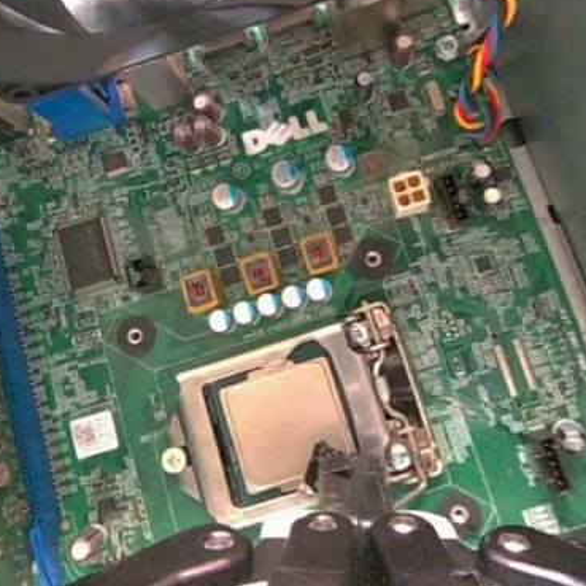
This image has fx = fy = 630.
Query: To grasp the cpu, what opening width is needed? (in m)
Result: approximately 0.032 meters
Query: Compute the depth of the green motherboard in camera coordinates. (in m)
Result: approximately 0.185 meters
